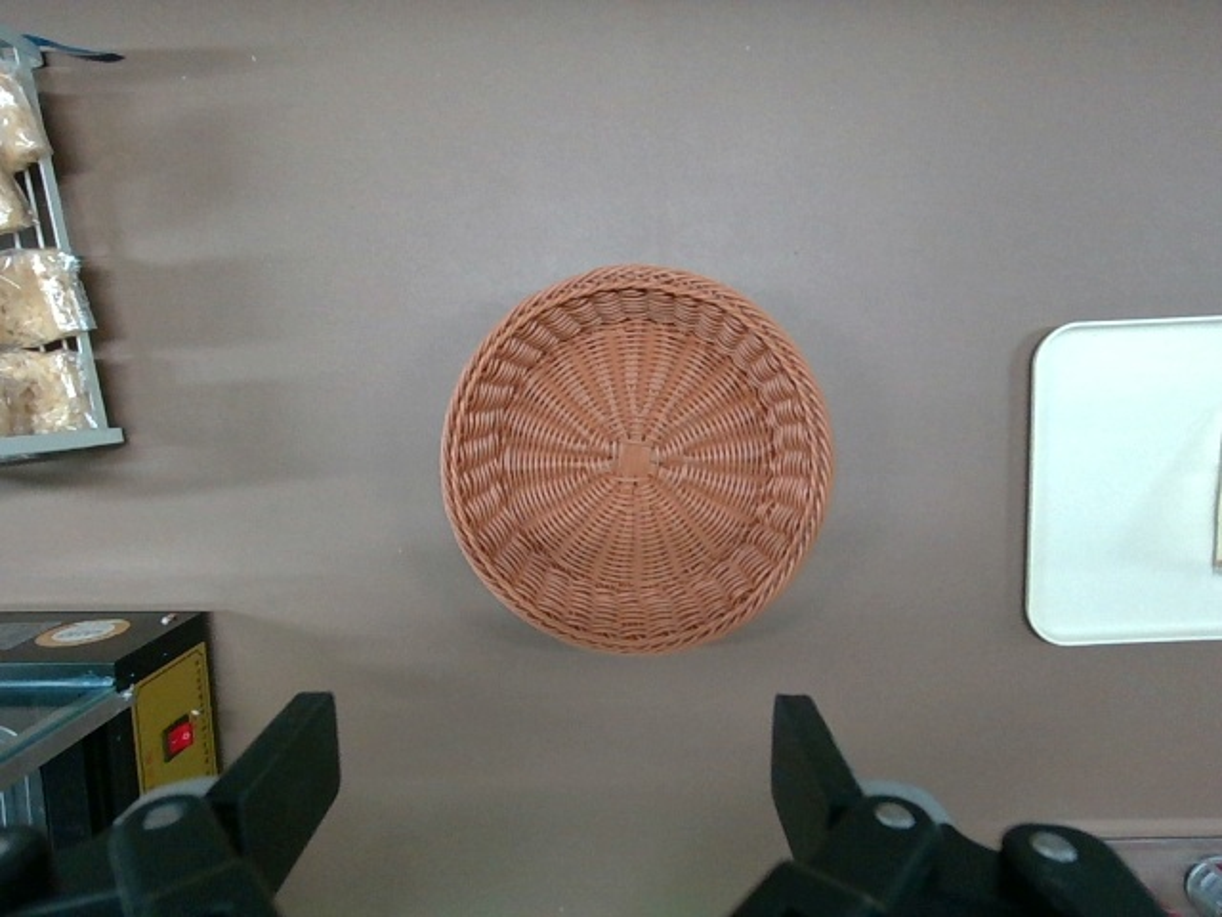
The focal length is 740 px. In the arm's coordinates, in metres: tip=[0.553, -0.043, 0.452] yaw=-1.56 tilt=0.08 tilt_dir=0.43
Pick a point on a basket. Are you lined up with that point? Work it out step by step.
Basket: pixel (638, 459)
Where the gripper would land: (615, 481)
Offset right in the image ≈ 0.019 m
Offset up in the image ≈ 0.018 m
Image right, in the arm's axes = (cos(yaw), sin(yaw)) = (cos(-1.56), sin(-1.56)) = (0.011, -1.000)
Image up, in the arm's axes = (-sin(yaw), cos(yaw)) = (1.000, 0.011)
Move = offset right × image right + offset up × image up = 0.019 × (0.011, -1.000) + 0.018 × (1.000, 0.011) = (0.018, -0.019) m
New position = tip + move = (0.553, -0.043) + (0.018, -0.019) = (0.571, -0.062) m
Distance to move = √(0.018² + (-0.019)²) = 0.026 m
Lined up (within 0.02 m)? 0.026 ≥ 0.02, so no
